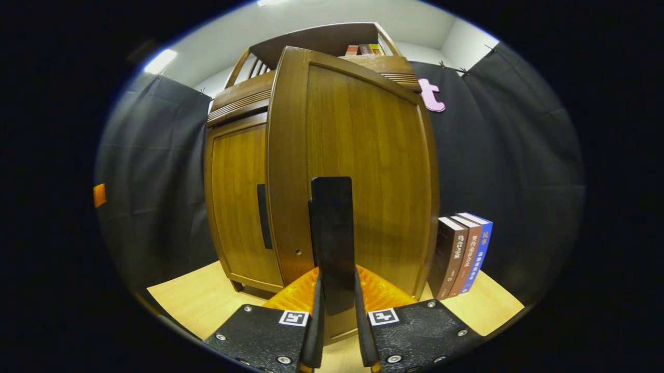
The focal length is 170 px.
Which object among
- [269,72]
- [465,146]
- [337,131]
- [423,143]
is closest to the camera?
[337,131]

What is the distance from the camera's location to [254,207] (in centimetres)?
34.9

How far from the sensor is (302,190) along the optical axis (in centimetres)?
14.6

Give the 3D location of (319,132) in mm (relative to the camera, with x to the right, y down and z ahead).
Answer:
(-13, -66, 155)

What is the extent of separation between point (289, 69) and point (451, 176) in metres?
0.872

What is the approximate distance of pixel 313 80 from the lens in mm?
151

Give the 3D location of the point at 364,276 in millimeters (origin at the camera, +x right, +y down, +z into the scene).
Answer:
(25, 79, 115)

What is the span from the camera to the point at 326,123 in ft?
0.521

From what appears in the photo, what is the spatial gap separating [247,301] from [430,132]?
0.744m

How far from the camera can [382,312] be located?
6.2cm

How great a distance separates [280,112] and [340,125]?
0.068 metres

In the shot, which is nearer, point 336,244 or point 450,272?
point 336,244

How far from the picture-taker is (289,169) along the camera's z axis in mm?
138

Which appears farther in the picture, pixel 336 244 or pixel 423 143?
pixel 423 143

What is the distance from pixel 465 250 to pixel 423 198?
9.33 inches

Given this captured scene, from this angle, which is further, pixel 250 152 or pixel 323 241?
pixel 250 152

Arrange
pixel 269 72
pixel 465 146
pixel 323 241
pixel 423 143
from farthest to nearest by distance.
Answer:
pixel 465 146, pixel 269 72, pixel 423 143, pixel 323 241

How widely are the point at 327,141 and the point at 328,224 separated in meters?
0.094

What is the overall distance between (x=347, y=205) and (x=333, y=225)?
0.063 ft

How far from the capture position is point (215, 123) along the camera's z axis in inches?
13.74

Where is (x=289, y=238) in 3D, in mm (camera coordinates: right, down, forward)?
(-39, 48, 137)

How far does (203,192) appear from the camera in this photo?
961 millimetres

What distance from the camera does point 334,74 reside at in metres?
0.162
